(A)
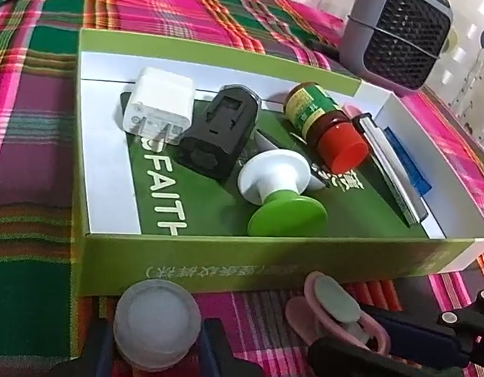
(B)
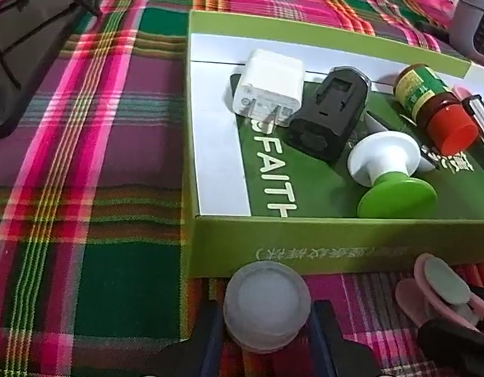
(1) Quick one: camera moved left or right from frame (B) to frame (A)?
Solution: right
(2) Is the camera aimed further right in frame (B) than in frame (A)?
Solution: no
